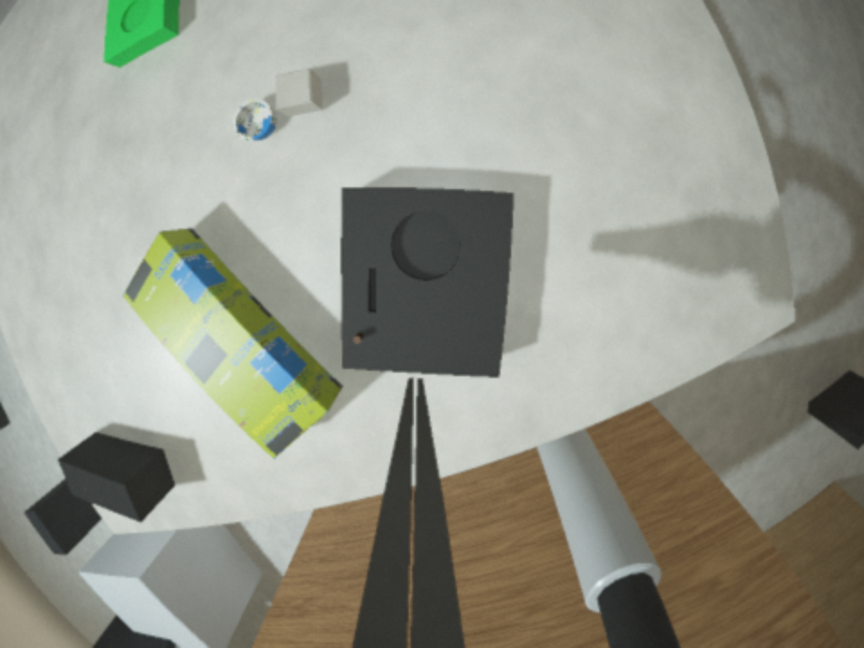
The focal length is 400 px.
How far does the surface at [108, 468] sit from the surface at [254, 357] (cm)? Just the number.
22.7
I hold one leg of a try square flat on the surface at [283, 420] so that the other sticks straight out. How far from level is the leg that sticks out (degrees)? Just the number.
90
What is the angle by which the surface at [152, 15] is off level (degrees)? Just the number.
6
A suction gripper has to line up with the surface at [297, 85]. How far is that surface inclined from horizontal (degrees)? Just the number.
0
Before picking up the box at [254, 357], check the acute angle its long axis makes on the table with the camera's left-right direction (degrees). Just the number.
47
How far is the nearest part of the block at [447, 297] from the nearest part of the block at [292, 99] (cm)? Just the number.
6.3
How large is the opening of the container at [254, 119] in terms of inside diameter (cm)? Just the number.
2.6
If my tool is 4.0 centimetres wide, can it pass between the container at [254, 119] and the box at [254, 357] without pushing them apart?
Yes.
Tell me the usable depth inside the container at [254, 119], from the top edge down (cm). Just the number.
1.2
